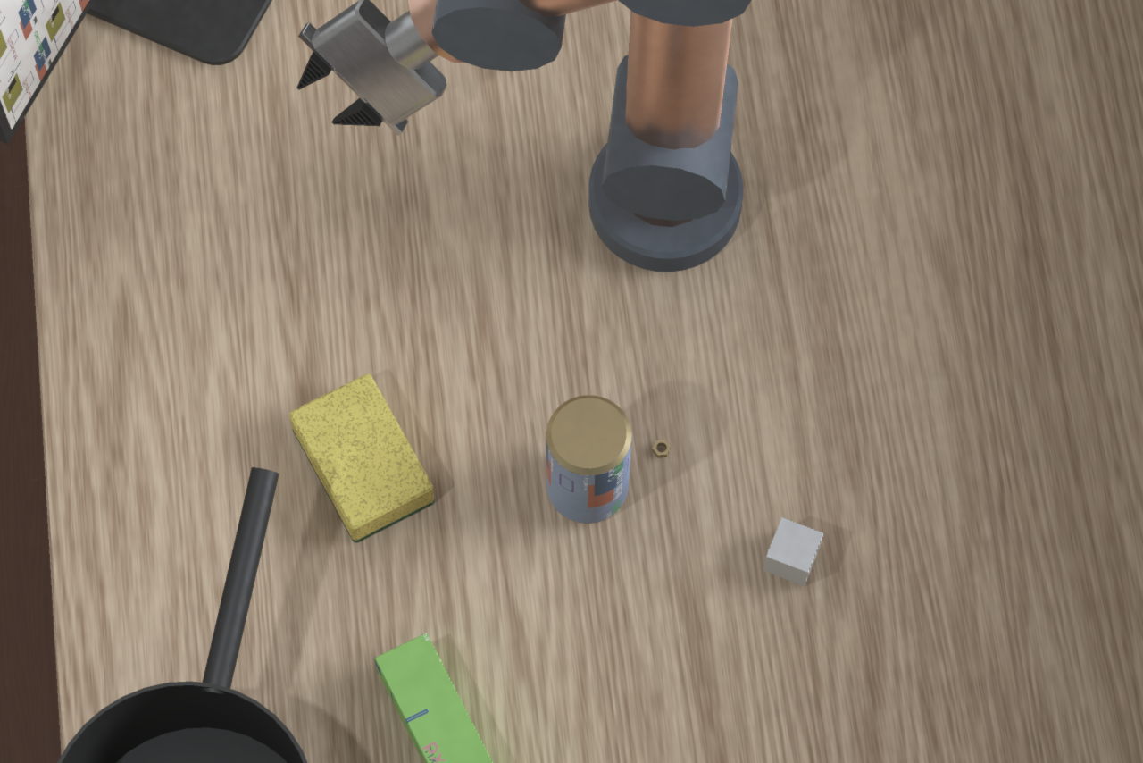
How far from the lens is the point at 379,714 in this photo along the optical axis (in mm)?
2258

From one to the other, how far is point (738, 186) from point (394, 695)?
51.7 centimetres

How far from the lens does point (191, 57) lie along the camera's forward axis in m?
2.469

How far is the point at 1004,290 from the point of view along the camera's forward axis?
2.396m

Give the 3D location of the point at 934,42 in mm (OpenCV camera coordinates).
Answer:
(313, -292, 2482)

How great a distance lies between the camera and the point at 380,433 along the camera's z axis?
2306mm

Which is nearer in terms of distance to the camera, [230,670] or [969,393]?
[230,670]

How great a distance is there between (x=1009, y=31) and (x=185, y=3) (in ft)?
2.333

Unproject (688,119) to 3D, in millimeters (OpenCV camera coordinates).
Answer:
(90, -200, 2200)

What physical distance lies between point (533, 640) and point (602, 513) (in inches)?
4.52

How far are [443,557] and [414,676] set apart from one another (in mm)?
118

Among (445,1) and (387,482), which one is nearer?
(445,1)

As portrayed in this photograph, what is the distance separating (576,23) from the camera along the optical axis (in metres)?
2.487

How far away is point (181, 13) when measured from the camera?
2477mm

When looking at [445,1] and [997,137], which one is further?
[997,137]

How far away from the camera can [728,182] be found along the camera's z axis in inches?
94.19

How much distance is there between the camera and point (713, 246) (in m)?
2.380
